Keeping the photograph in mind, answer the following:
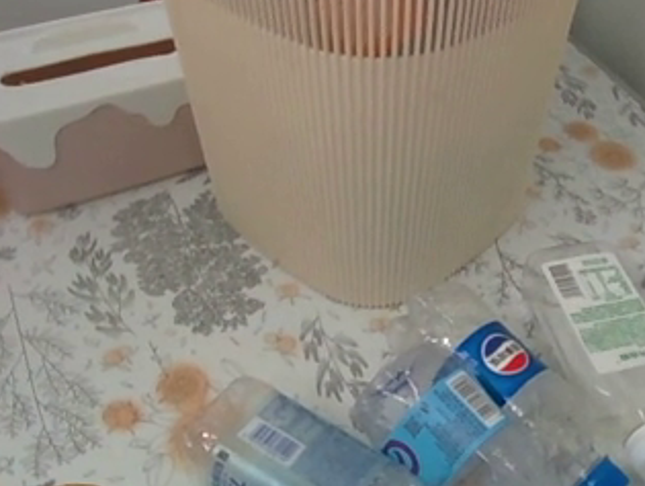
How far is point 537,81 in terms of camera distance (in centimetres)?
47.6

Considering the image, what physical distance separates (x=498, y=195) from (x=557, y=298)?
83mm

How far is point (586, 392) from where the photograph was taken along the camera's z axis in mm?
449

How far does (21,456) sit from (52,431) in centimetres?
2.0

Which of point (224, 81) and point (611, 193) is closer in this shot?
point (224, 81)

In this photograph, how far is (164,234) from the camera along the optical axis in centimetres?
60.4

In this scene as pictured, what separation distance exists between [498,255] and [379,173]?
0.155 m

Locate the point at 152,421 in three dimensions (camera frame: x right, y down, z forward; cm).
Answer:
(-9.7, 10.4, 48.7)

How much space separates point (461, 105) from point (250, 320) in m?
0.203

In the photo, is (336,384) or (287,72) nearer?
(287,72)

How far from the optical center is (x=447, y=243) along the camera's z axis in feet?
1.724

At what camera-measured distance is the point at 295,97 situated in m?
0.438

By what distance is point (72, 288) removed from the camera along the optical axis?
0.570 metres

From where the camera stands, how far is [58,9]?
743 millimetres

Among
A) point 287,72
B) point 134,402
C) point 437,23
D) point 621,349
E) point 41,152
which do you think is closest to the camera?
point 437,23

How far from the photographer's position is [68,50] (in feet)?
2.071

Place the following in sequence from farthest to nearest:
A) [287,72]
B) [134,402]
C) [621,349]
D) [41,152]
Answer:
[41,152]
[134,402]
[621,349]
[287,72]

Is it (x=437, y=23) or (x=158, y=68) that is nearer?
(x=437, y=23)

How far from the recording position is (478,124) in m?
0.461

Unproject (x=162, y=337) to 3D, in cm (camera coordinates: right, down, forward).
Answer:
(-10.1, 6.0, 53.4)

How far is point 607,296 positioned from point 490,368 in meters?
0.108

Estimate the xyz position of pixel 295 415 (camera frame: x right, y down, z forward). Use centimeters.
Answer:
(-1.3, 8.8, 42.1)

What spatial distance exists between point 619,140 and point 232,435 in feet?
1.442
